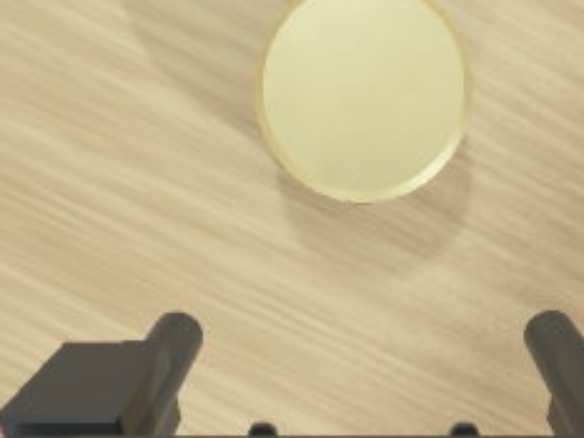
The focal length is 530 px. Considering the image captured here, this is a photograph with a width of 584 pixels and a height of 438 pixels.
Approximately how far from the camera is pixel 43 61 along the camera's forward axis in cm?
26.3

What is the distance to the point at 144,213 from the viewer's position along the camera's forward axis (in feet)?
0.847

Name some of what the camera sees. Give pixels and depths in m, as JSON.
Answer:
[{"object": "can", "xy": [362, 88], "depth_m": 0.211}]

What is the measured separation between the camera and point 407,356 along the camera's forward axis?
0.244 meters

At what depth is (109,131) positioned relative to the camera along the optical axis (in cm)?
26.0
